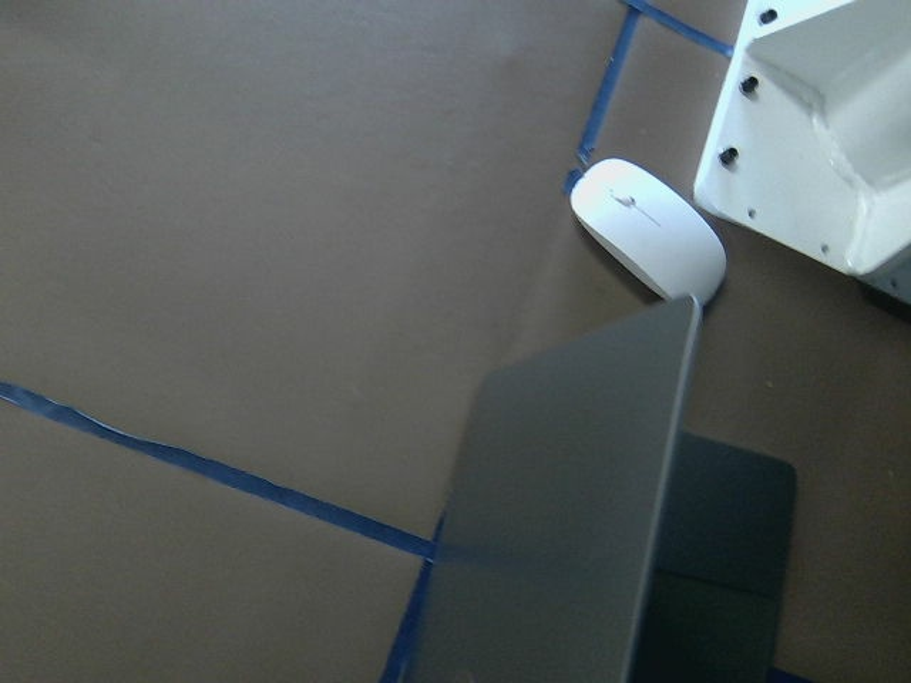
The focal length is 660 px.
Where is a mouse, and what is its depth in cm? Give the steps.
Location: (649, 228)
Endpoints: (585, 172), (716, 287)
Size in pixels = sqrt((716 - 585)**2 + (287 - 172)**2) = 174 px
True size ~ 11.2 cm
Distance from the camera = focal length * true size / size in pixels = 660 * 11.2 / 174 = 42.5 cm
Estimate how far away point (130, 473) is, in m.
0.341
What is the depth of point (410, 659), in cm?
34.5
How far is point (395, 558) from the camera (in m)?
0.362
